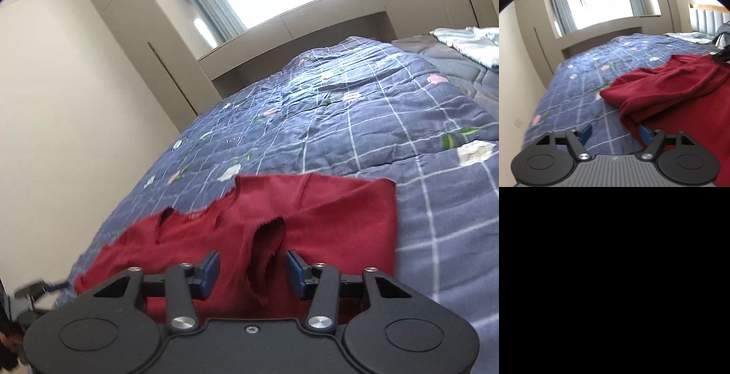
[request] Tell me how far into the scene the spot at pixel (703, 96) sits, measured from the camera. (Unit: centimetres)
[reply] 19 centimeters or so.
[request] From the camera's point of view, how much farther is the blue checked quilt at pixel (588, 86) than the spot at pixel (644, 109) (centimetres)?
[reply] Depth difference is 20 centimeters.
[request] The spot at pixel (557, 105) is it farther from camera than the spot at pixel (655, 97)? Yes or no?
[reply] yes
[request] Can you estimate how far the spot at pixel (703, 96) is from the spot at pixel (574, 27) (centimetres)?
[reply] I get 214 centimeters.
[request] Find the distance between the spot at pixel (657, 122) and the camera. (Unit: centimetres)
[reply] Somewhere near 18 centimeters.
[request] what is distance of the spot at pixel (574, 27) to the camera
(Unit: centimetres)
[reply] The depth is 155 centimeters.
